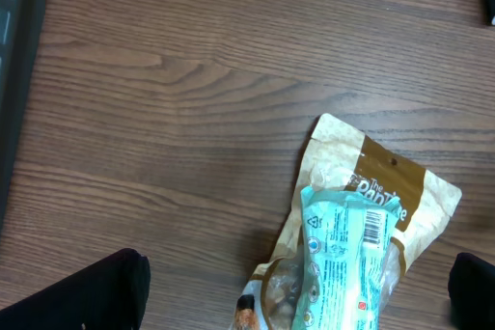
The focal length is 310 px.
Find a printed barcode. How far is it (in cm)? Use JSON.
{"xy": [374, 217], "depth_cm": 24.5}
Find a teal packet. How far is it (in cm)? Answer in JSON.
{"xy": [348, 224], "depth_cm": 24.3}
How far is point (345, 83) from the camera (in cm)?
29.7
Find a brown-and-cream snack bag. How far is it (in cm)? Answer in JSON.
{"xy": [346, 164], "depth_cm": 26.2}
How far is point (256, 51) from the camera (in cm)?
29.7
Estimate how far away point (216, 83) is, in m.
0.297
